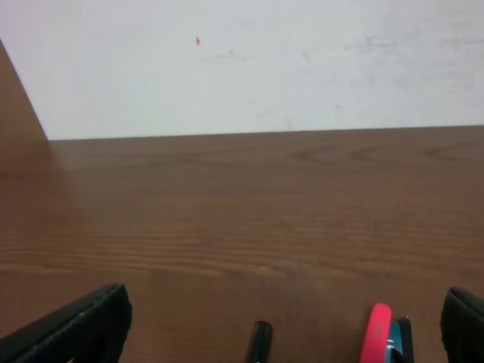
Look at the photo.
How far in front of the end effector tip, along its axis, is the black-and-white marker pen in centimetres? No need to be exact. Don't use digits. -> eleven centimetres
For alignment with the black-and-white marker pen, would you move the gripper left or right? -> left
